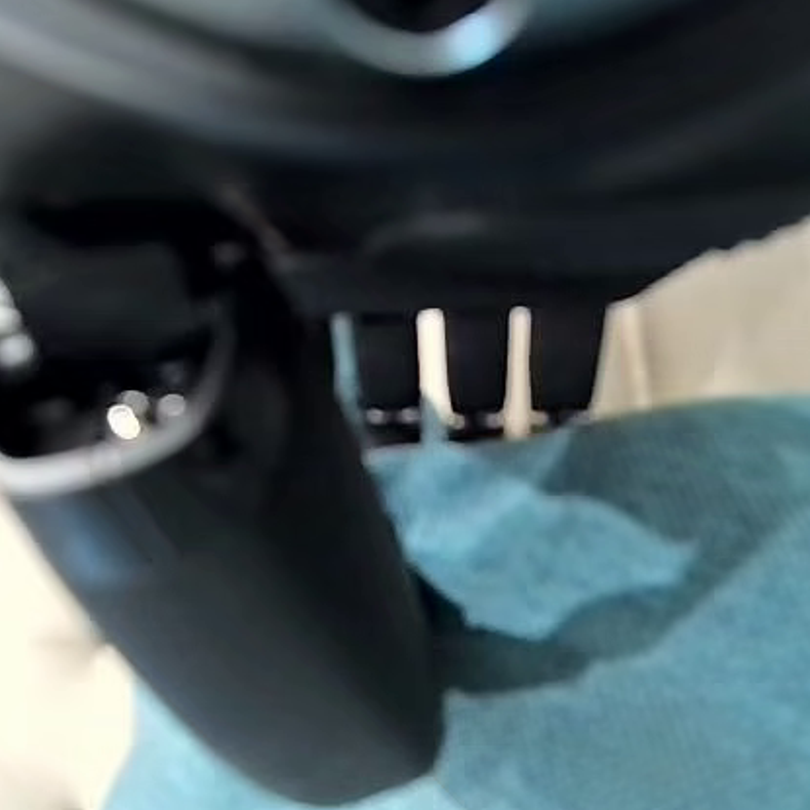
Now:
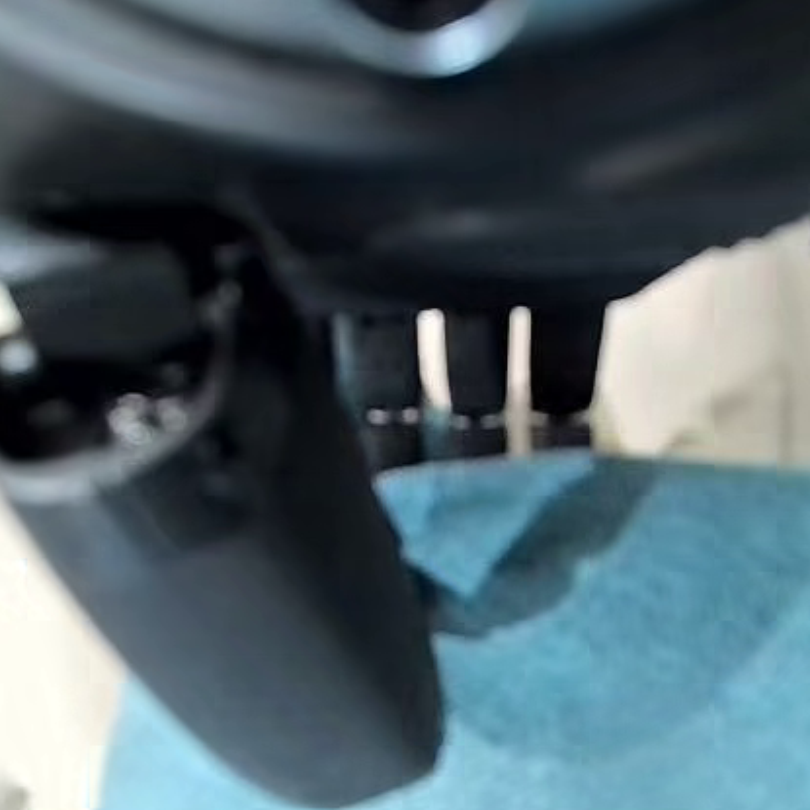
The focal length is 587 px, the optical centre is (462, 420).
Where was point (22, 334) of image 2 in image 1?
on the gripper
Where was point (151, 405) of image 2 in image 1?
on the gripper
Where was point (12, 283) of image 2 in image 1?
on the gripper
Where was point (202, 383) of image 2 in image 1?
on the gripper
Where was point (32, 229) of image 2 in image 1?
on the gripper
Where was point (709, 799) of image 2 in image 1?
out of view
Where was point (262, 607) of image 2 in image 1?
on the gripper
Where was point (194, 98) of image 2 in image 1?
on the gripper
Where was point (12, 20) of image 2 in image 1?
on the gripper
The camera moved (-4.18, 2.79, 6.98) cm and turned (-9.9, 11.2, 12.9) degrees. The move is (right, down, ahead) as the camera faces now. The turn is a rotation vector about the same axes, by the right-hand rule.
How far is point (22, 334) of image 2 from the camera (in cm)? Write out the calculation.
In image 1: it moves with the camera, so can't triangulate
Depth: about 7.0 cm
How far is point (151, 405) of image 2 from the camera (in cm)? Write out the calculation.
In image 1: it moves with the camera, so can't triangulate
Depth: about 7.2 cm
